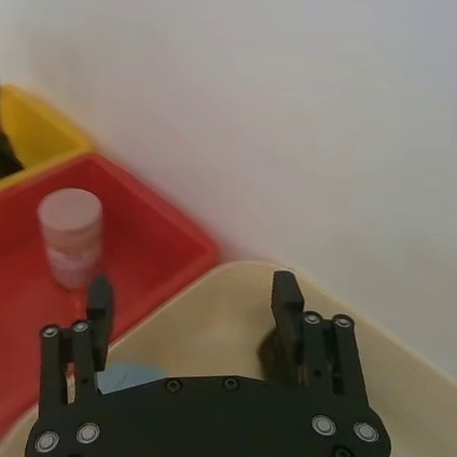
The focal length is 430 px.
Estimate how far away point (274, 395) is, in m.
0.111
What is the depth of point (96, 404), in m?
0.109
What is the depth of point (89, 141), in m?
0.456
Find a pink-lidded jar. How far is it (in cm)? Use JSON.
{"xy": [70, 213], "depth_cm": 33.4}
